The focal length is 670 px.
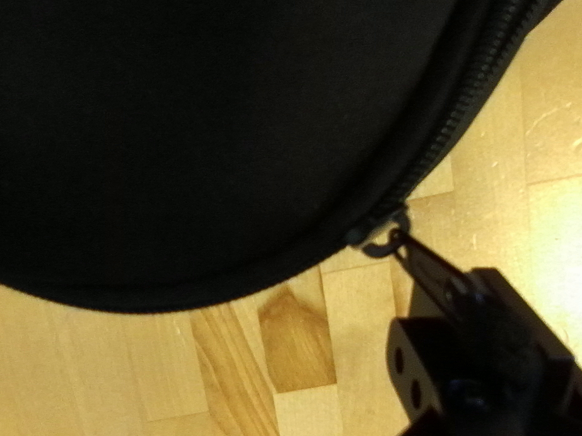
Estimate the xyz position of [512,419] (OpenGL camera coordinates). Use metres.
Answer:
(0.036, -0.034, -0.112)

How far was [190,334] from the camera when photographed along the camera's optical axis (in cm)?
27.5

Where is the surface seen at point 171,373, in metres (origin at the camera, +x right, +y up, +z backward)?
(-0.053, -0.068, -0.278)

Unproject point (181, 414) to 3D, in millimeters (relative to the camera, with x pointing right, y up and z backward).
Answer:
(-49, -89, -282)

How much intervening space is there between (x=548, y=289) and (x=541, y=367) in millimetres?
180

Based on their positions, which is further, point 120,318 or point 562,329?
point 562,329

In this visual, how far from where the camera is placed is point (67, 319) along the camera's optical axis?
0.873 feet

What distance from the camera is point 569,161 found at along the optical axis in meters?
0.281

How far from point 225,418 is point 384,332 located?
0.261 ft

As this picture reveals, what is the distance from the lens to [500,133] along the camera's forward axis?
27.5 cm

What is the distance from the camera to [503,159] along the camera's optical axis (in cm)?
27.7

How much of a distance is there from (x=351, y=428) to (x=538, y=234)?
113 millimetres

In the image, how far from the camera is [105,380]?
0.900ft

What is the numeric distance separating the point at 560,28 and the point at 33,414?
0.872 ft

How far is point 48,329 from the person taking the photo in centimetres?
26.6

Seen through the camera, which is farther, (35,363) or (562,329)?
(562,329)

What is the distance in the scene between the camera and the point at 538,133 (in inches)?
10.90

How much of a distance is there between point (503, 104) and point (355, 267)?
8.4cm

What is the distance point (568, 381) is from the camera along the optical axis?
122 millimetres

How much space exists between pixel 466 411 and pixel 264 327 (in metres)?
0.172
